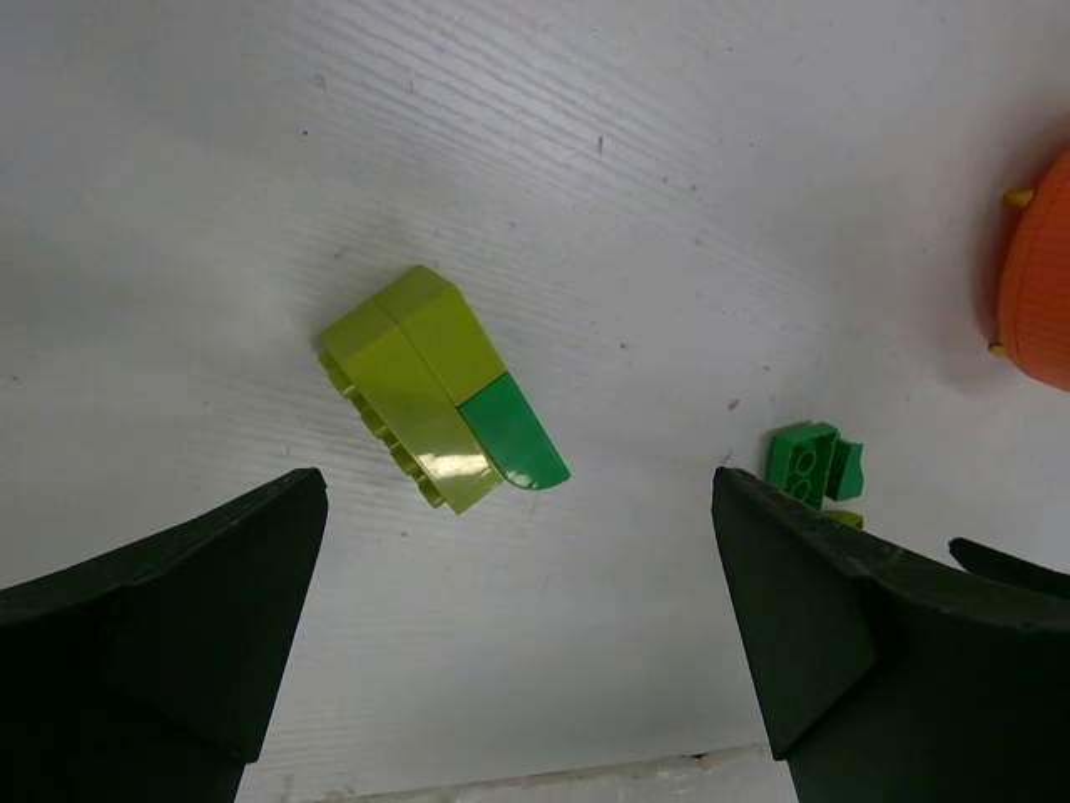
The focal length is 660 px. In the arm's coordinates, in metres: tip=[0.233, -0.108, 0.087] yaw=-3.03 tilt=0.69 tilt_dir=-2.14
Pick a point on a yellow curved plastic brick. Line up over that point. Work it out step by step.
Yellow curved plastic brick: at (370, 358)
Spot straight below the gripper: (442, 412)
Gap right in the image ≈ -0.019 m
Gap up in the image ≈ 0.018 m
Image right, in the arm's axes = (cos(yaw), sin(yaw)) = (cos(-3.03), sin(-3.03)) = (-0.994, -0.111)
Image up, in the arm's axes = (-sin(yaw), cos(yaw)) = (0.111, -0.994)
Move = gap right * image right + gap up * image up = -0.019 * (-0.994, -0.111) + 0.018 * (0.111, -0.994) = (0.021, -0.016) m
New position = tip + move = (0.233, -0.108) + (0.021, -0.016) = (0.254, -0.124) m
Length of the move = sqrt(0.021^2 + (-0.016)^2) = 0.026 m
Lined up before moving (within 0.02 m)? 0.026 >= 0.02, so no
